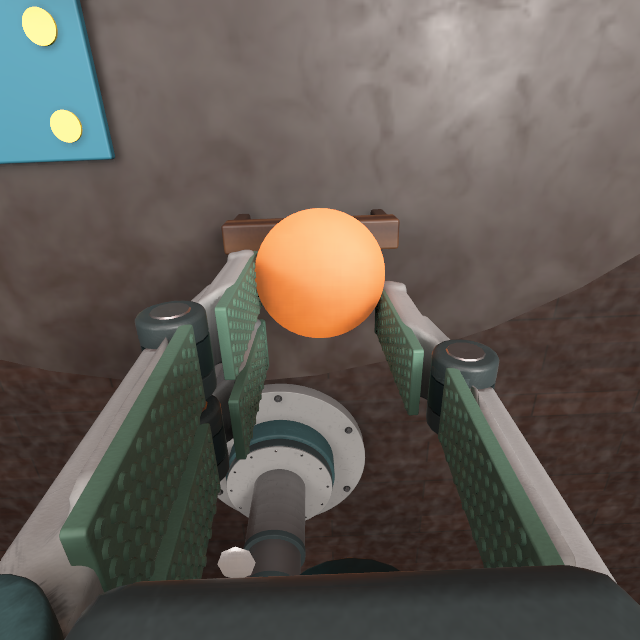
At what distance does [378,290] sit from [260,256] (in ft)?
0.172

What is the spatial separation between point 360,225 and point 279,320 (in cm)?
5.3

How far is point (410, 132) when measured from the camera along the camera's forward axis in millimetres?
292

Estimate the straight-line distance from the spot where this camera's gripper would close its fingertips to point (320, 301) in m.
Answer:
0.013

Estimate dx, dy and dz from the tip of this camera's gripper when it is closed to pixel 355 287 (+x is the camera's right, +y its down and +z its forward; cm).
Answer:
(1.5, -1.8, -0.4)

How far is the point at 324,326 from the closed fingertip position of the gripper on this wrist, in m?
0.003

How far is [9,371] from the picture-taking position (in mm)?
1246

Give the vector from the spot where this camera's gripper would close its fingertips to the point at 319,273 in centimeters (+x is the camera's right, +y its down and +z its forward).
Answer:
(-0.1, -2.4, -0.5)

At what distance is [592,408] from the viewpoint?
1360mm

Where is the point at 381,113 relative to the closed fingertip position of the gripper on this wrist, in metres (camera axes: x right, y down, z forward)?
(0.043, -0.150, 0.110)

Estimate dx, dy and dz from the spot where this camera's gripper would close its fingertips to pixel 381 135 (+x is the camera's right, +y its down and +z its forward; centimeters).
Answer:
(4.4, -13.7, 11.6)

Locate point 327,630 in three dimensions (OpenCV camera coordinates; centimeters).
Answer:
(0.0, 1.5, 2.0)

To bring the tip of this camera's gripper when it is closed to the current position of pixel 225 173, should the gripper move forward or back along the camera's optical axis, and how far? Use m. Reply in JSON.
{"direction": "forward", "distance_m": 0.124}

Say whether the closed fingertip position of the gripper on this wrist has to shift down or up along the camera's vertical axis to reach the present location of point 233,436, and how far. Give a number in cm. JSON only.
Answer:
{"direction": "down", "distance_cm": 3.6}

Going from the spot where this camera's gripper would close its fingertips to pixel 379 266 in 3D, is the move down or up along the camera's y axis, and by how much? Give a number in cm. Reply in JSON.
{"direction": "up", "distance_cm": 2.7}

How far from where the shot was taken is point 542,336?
1243mm

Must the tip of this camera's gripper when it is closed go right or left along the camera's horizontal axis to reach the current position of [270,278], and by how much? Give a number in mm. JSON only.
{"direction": "left", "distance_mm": 21}

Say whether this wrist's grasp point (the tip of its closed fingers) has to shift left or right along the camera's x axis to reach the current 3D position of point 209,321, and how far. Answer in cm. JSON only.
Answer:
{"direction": "left", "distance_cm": 3.7}

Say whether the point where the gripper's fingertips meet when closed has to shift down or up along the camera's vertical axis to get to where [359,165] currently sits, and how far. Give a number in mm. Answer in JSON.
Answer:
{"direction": "up", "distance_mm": 118}

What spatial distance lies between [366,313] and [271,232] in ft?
0.175
